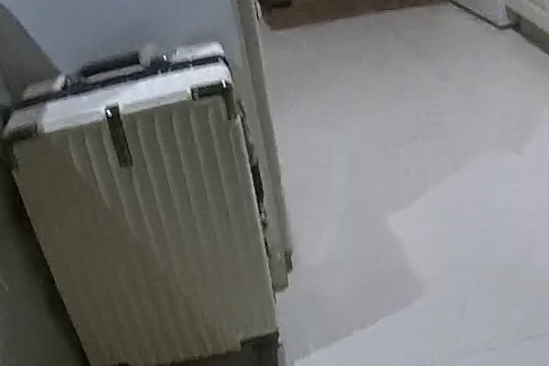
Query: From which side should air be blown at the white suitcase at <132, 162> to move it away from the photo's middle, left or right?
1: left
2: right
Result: 2
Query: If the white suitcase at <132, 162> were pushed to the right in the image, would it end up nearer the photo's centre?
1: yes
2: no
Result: 1
